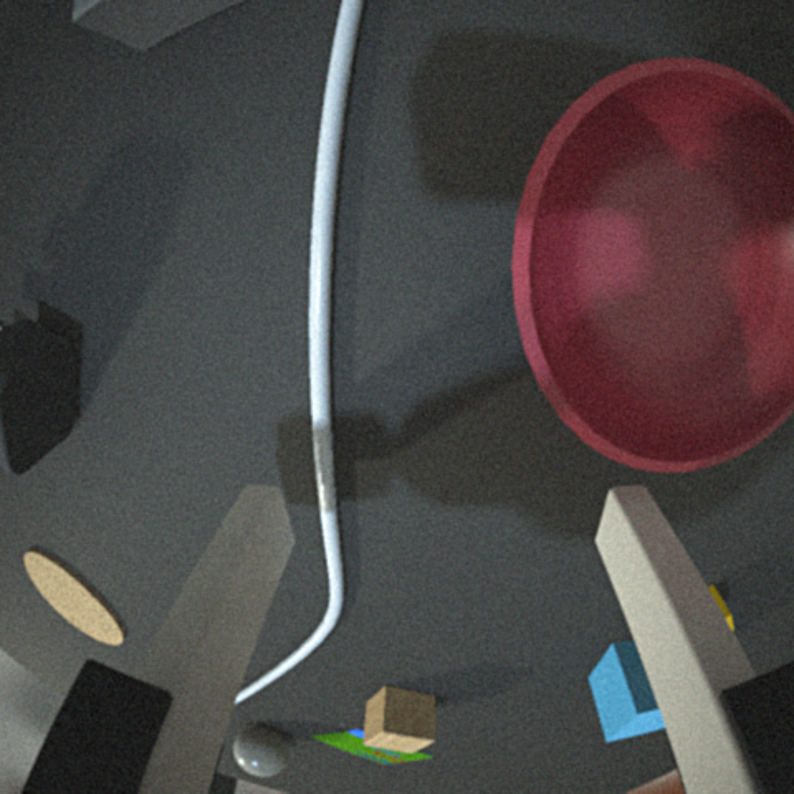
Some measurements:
> Give the straight-line distance between the cube located at <399, 720> and the tool tip. In mm, please. Format: JSON
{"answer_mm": 145}
> Compute the distance along the gripper's forward axis from the finger tips to the card located at <356, 746>. In mm, please. Format: JSON
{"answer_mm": 15}
> Along the gripper's axis, how far is the bowl located at <679, 265> ahead of the jaws, in mm? Format: JSON
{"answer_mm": 13}
> displacement to the coaster located at <73, 597>, fingertip origin, gripper axes
In mm, please. Format: JSON Count left and up and forward as positive.
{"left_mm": 234, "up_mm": -101, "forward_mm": 7}
> Should the hand be moved left or right to match up with the spot at <20, 483>? Format: JSON
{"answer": "left"}
> Check whether the ball located at <260, 751> sits less than 140 millimetres away from the jaw tips. Format: JSON
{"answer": false}
